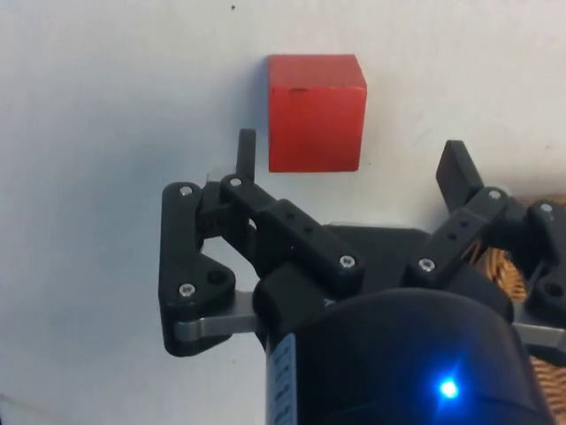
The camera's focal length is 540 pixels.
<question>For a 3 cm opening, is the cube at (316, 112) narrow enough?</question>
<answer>No</answer>
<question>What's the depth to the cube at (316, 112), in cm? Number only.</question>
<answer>27.7</answer>
